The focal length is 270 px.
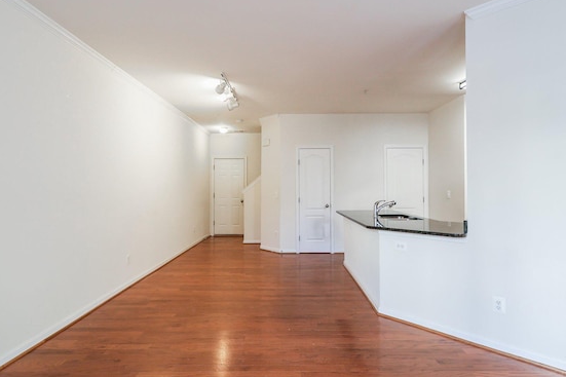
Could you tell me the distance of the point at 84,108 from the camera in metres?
2.76

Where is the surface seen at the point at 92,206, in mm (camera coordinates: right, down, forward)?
(-1984, 193, 2860)

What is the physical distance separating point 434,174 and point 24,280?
576 centimetres

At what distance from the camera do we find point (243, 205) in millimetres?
6832

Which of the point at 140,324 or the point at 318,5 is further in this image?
the point at 140,324

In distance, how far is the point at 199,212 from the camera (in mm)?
6395

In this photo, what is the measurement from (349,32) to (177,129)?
11.9 ft

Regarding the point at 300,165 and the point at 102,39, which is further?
the point at 300,165

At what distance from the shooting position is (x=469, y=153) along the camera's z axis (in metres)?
2.23

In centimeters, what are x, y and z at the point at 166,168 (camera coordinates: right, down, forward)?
(-195, -33, 459)

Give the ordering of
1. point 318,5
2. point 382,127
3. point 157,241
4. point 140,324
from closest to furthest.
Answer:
1. point 318,5
2. point 140,324
3. point 157,241
4. point 382,127

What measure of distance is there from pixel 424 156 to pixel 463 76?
6.54ft

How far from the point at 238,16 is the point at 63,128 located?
1.86 metres

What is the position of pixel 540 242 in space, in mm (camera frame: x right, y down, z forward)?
(1849, 390, 1922)

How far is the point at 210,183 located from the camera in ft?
23.8

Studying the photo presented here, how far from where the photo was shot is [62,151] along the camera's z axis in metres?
2.48

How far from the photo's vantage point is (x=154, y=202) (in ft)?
13.6

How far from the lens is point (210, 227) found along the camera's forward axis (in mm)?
7245

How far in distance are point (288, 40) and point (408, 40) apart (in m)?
1.18

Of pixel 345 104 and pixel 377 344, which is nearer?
pixel 377 344

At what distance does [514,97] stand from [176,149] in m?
4.75

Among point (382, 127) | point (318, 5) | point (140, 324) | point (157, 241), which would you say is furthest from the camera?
point (382, 127)

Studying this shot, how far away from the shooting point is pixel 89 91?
2.83m
